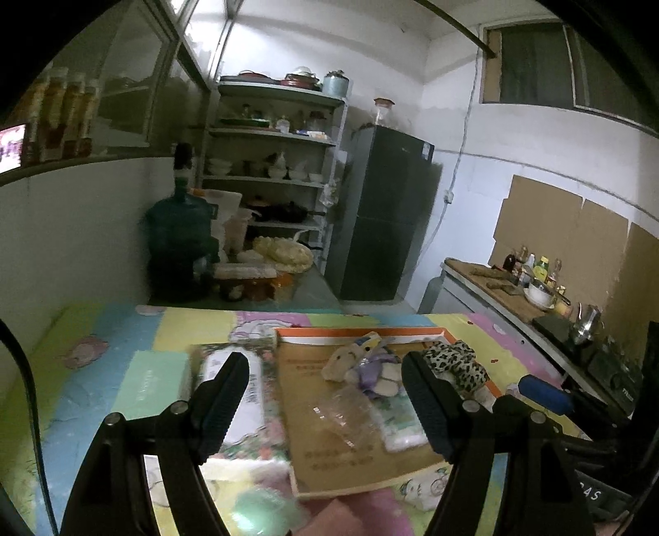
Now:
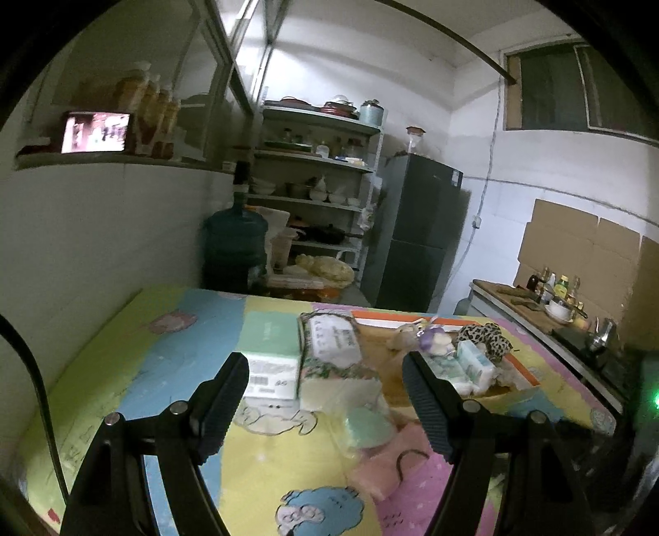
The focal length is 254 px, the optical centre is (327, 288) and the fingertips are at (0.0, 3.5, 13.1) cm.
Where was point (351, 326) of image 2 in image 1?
[260, 366]
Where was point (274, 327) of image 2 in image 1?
[153, 376]
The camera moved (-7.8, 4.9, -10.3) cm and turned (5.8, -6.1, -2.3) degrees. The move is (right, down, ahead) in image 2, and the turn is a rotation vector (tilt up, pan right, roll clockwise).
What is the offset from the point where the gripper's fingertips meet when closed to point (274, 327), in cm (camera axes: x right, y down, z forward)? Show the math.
Match in image 1: (153, 376)
Lens distortion: too large to triangulate
Estimated depth: about 29.0 cm
Right of the camera: about -6.2 cm
Down from the camera: about 4.6 cm
From the fingertips = (right, down, depth) - fingertips = (-6.2, 4.6, 29.0) - (0.0, 3.5, 13.1) = (-6.2, 1.1, 15.9) cm
Between the fingers? no
